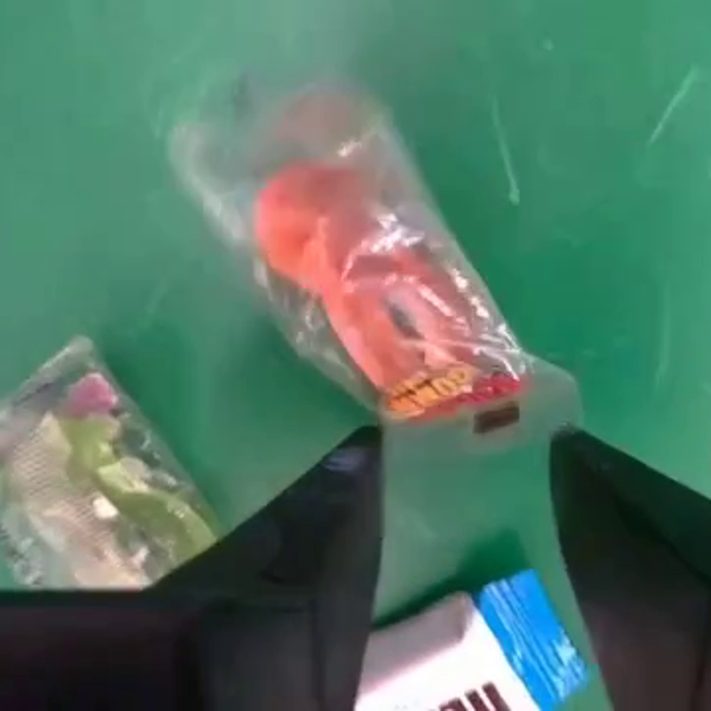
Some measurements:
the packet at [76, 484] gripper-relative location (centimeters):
left 6.7, down 0.1, back 0.6
